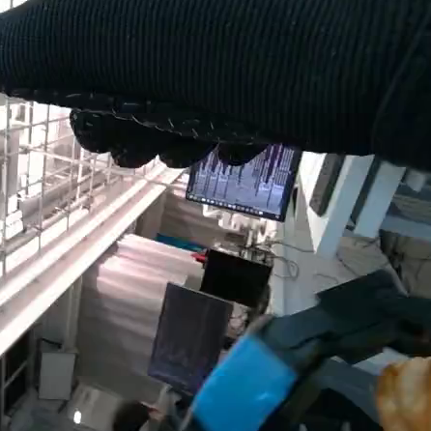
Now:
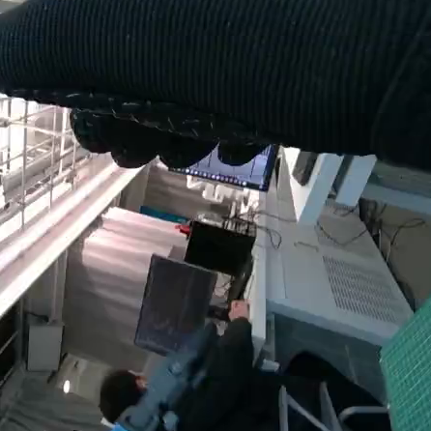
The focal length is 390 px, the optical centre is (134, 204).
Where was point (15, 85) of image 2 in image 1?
on the gripper
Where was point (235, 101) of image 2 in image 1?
on the gripper
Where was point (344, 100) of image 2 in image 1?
on the gripper
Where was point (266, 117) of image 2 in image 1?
on the gripper
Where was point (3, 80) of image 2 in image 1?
on the gripper
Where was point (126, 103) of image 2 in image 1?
on the gripper
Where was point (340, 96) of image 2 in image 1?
on the gripper
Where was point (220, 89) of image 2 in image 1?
on the gripper
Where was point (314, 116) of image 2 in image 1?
on the gripper
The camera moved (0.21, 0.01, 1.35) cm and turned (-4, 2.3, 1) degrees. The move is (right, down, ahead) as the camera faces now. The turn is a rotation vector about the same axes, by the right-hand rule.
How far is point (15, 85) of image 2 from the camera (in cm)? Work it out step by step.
Same point in image 1: it moves with the camera, so can't triangulate
Estimated depth ≈ 7.3 cm
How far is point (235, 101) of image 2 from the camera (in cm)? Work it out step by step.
Same point in image 1: it moves with the camera, so can't triangulate
Estimated depth ≈ 5.9 cm
